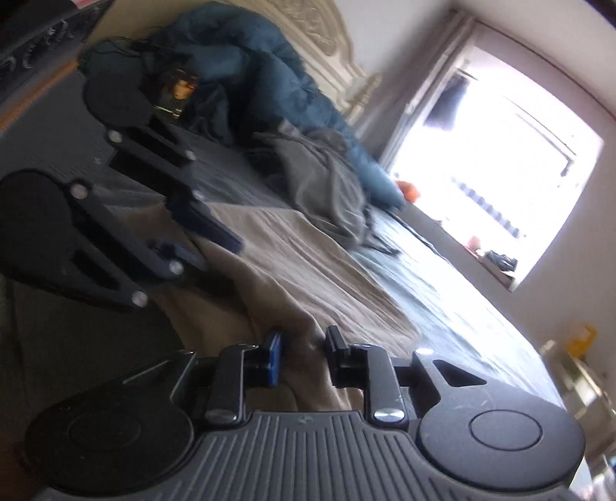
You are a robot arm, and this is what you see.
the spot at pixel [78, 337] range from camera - 0.10 m
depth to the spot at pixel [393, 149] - 1.94 m
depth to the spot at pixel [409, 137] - 1.95 m
